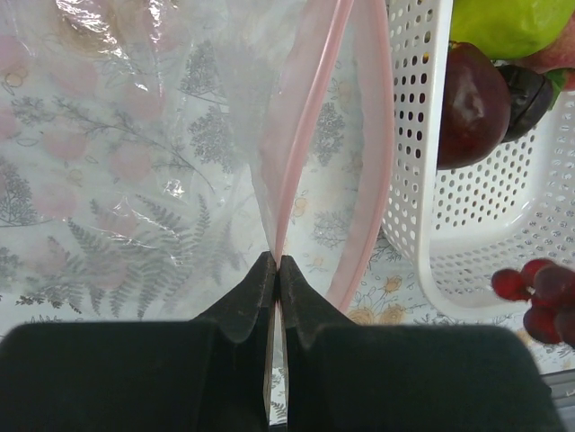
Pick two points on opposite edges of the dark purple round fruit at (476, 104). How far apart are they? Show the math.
Real span ~ 7.2 cm
Edge pixels: (471, 164), (481, 53)
Span in the image = sqrt((481 - 471)**2 + (164 - 53)**2) = 111 px
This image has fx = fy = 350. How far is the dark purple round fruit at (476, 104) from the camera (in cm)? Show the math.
Depth = focal length * real span / span in the image = 350 * 7.2 / 111 = 22.7 cm
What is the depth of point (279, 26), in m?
0.244
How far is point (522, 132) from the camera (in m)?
0.277
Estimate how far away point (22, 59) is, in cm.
20.3
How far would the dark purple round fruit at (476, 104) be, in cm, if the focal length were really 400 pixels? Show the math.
Depth = focal length * real span / span in the image = 400 * 7.2 / 111 = 25.9 cm
